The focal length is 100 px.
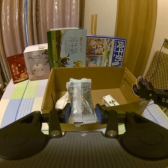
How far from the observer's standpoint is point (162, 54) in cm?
63.8

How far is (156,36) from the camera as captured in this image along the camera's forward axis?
68.5cm

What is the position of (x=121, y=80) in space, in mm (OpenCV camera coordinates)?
(190, -18, 466)

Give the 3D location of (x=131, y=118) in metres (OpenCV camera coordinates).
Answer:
(0.045, 0.033, 0.079)

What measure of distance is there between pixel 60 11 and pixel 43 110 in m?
1.334

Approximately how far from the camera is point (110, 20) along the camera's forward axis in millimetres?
619

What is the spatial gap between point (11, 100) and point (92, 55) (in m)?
0.525

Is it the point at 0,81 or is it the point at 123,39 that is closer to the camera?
the point at 123,39

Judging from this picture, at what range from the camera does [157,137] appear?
0.044 metres

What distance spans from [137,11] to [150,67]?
0.547 metres

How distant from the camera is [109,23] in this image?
641 millimetres

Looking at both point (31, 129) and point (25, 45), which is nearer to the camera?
point (31, 129)

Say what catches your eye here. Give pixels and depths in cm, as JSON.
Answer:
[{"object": "green-and-blue milk carton", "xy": [67, 47], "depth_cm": 46.8}, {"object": "blue milk carton", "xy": [107, 52], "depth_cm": 58.0}, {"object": "worktop", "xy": [25, 93], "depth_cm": 43.2}, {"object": "white humidifier box", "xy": [38, 63], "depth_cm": 46.7}, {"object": "quilted chair", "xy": [166, 69], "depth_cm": 62.0}, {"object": "red gift box", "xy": [17, 68], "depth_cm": 44.7}]

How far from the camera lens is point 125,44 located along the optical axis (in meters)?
0.570

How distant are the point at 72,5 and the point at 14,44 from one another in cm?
101.7

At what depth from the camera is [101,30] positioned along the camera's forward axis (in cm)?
78.6

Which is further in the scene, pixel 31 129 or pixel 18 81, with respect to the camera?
pixel 18 81

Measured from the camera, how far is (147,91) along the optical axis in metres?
0.165
